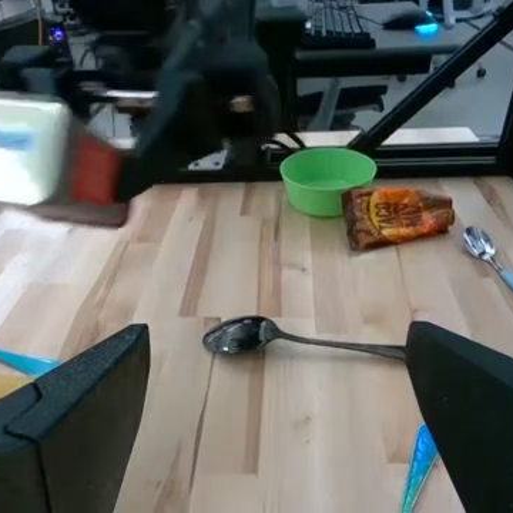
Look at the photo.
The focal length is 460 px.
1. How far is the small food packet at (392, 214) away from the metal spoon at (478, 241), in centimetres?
I get 9.2 cm.
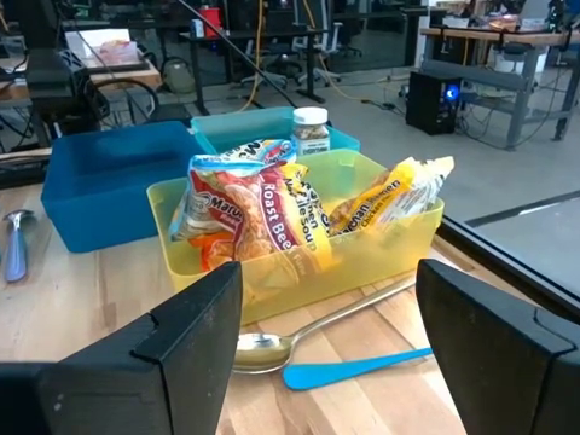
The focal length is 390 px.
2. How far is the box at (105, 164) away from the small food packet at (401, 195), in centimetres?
I get 49.7 cm.
